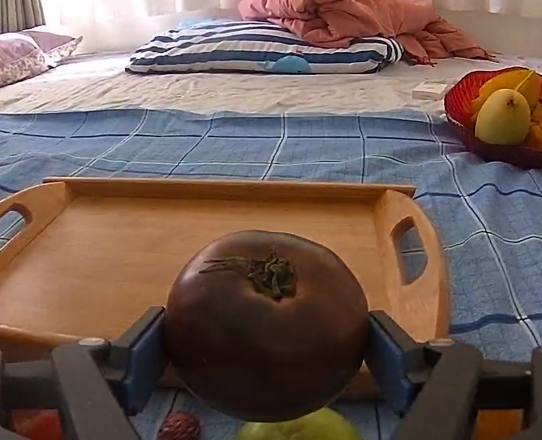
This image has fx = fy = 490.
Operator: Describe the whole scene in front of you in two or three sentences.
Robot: A dark brownish tomato with a dried green stem sits between two dark gripper fingers, in front of a wooden tray with cut-out handles. The tray rests on a blue checked cloth, with more produce partly visible along the bottom edge and a red basket of fruit at the right. Behind it are a striped cushion and a bunched-up salmon-coloured cloth on a pale bedspread.
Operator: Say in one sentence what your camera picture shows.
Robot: The picture shows a gripper around a dark, round tomato near a wooden tray on a blue checked cloth.
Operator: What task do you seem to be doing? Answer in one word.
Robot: Grasping
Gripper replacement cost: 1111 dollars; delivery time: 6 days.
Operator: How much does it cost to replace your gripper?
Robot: Replacing the gripper costs 1111 dollars.
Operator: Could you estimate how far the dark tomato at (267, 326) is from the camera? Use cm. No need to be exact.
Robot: 11 cm.
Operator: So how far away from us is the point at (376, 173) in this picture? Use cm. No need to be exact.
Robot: 55 cm.
